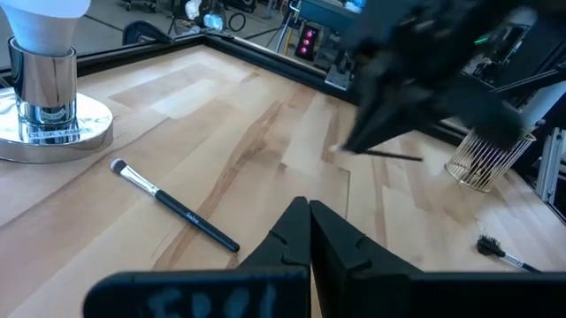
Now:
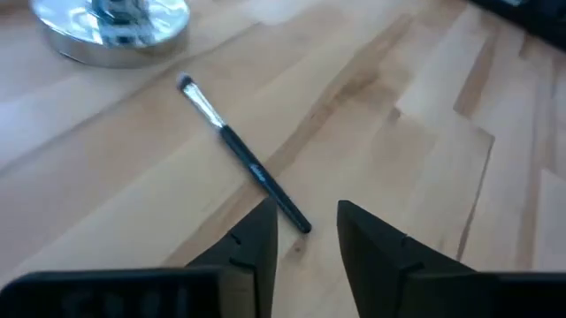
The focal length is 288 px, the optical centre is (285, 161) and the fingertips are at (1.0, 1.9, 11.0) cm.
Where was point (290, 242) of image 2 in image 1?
[227, 260]
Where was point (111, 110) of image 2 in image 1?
[53, 197]
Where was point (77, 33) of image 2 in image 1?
[11, 138]
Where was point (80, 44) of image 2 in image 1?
[18, 147]
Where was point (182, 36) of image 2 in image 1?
[109, 133]
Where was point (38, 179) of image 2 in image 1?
out of view
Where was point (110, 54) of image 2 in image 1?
[46, 152]
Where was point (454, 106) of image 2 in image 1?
[320, 157]
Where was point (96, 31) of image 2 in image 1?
[28, 136]
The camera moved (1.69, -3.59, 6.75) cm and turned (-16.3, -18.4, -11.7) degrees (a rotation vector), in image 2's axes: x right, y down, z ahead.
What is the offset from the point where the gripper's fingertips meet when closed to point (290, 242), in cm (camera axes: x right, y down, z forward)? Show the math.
In image 1: (227, 260)
Lens distortion: small
With the camera's turn undone = (227, 260) rotated by (16.3, 18.4, 11.7) degrees = (311, 170)
Shift in y = 170 - 242 = -72 px
Pixels from centre = 170 - 161 = 9 px
Depth = (focal length * move down - pixels from centre * move ahead) / shift = (288 * (-3.59) - 9 * 6.75) / (-72) = (-1033.92 - 60.75) / (-72) = -1094.67 / (-72) = 15.2 cm
Right of the camera = (x - centre x) * depth / focal length = (290 - 285) * 15.2 / 288 = 0.3 cm
Down from the camera = (y - centre y) * depth / focal length = (242 - 161) * 15.2 / 288 = 4.3 cm
From the fingertips = (right, down, depth) - fingertips = (0.3, 4.3, 15.2) - (1.0, 1.9, 11.0) = (-0.7, 2.4, 4.2) cm
If I closed now, would that point be between the fingertips? no
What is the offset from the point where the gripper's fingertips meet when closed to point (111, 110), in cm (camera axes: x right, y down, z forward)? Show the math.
In image 1: (53, 197)
Lens distortion: small
With the camera's turn undone = (53, 197) rotated by (16.3, 18.4, 11.7) degrees = (180, 83)
Shift in x = 180 - 111 = 69 px
Pixels from centre = 180 - 285 = -105 px
Depth = (focal length * move right - pixels from centre * move ahead) / shift = (288 * 1.69 - (-105) * 6.75) / 69 = (486.72 - (-708.75)) / 69 = 1195.47 / 69 = 17.3 cm
Right of the camera = (x - centre x) * depth / focal length = (111 - 285) * 17.3 / 288 = -10.5 cm
Down from the camera = (y - centre y) * depth / focal length = (110 - 161) * 17.3 / 288 = -3.1 cm
From the fingertips = (right, down, depth) - fingertips = (-10.5, -3.1, 17.3) - (1.0, 1.9, 11.0) = (-11.5, -5.0, 6.3) cm
If I closed now, would that point be between the fingertips? no
